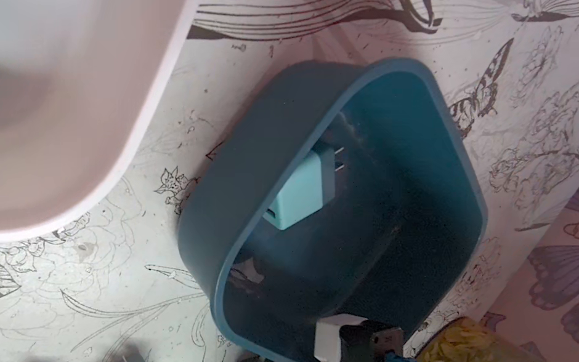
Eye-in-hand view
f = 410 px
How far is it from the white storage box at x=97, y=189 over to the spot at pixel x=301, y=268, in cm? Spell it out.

Twenty-four centimetres

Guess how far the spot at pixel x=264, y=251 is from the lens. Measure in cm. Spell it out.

Thirty-two centimetres

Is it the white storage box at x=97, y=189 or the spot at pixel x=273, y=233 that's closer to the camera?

The white storage box at x=97, y=189

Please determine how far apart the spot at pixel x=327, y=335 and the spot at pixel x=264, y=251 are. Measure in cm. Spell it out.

Seven centimetres

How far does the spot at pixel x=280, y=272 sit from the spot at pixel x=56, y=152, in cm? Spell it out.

Twenty-two centimetres

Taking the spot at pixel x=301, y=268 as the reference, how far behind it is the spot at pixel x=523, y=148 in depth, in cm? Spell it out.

Eighteen centimetres

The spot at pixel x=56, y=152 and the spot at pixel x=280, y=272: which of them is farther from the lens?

The spot at pixel x=280, y=272

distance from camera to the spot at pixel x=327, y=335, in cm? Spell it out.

Thirty centimetres

